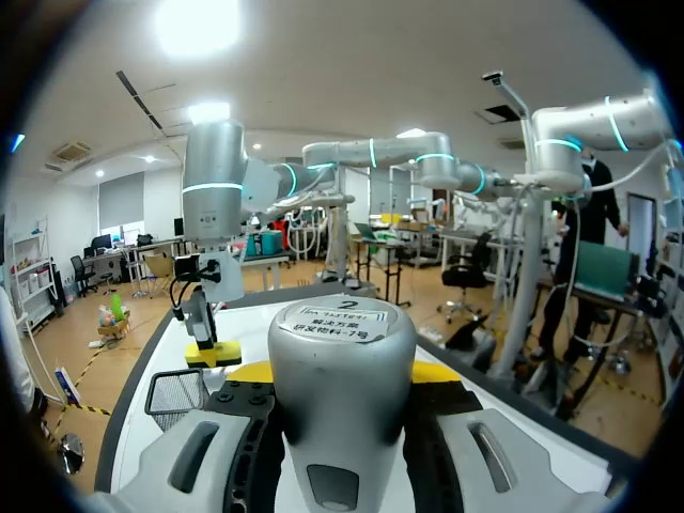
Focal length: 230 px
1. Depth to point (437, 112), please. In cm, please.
Looks like 262.4 centimetres.
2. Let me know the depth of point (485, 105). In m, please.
Approximately 2.041 metres.
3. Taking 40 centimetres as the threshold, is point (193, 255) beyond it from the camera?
no
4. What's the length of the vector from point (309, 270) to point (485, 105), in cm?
It comes to 396.2 centimetres.
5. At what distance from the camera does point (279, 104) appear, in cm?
That's 247.6 centimetres.
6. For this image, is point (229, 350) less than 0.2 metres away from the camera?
no
